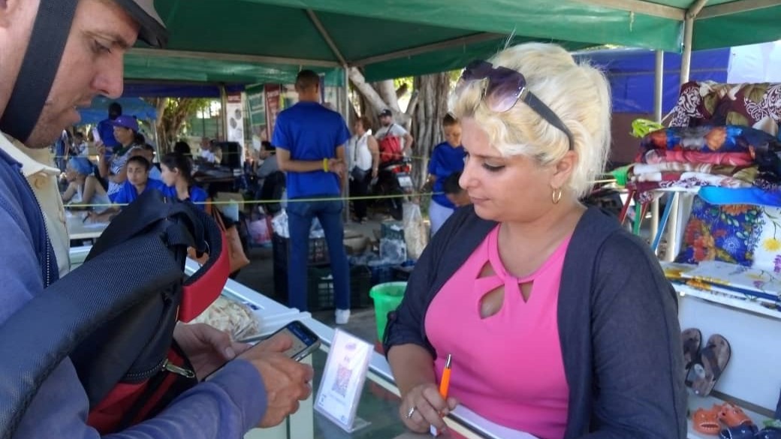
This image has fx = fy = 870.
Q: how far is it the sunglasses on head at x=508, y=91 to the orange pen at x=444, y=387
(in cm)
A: 40.2 centimetres.
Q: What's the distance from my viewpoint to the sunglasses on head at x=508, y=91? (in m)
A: 1.138 metres.
